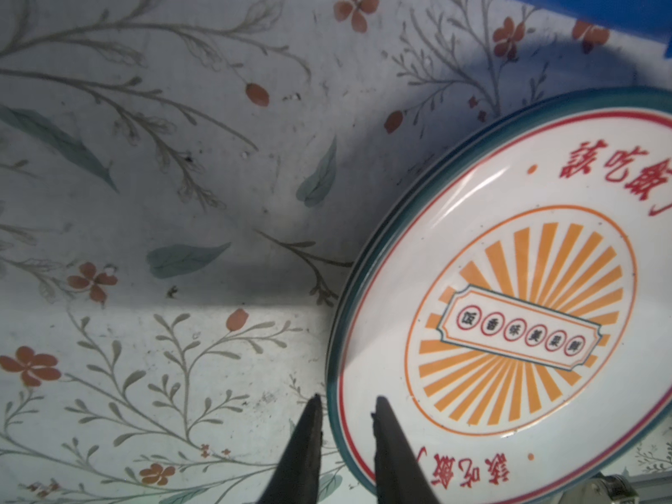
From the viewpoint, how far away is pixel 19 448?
13.2 centimetres

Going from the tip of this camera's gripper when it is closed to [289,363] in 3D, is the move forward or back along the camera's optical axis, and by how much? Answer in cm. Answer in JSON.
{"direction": "forward", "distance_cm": 4.4}

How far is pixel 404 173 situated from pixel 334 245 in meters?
0.040

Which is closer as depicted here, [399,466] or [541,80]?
[399,466]

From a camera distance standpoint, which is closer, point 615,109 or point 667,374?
point 615,109

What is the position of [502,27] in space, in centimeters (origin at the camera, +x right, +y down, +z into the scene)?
(6.1, -7.6, 10.1)

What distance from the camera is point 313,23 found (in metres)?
0.093

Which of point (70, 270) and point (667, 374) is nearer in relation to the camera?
point (70, 270)

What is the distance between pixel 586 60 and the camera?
0.357 ft

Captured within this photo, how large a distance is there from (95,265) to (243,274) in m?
0.053

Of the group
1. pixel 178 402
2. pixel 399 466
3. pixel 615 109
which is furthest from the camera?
pixel 178 402

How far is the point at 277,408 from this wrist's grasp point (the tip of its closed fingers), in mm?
67

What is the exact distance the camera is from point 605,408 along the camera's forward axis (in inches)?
6.15

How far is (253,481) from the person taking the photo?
163 millimetres

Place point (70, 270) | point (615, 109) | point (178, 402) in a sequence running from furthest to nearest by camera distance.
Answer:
1. point (178, 402)
2. point (70, 270)
3. point (615, 109)

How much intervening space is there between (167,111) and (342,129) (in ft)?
0.193

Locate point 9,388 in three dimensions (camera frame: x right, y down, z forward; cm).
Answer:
(-13.5, 5.3, 12.1)

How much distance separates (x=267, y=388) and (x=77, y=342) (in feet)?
0.263

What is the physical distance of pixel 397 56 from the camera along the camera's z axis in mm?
99

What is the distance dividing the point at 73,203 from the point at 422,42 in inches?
5.22

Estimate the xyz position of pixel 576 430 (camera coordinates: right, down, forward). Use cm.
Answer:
(14.0, 9.7, 15.9)

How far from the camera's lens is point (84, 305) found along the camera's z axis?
0.375ft

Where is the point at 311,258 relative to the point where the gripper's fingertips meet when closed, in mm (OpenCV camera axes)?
(-13, -48, 27)

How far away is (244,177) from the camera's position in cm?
10.6

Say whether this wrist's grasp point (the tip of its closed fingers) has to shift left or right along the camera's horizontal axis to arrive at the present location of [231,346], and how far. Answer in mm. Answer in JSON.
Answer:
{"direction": "left", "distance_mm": 50}

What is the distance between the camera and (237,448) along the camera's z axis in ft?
0.500

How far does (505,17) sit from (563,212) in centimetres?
7.4
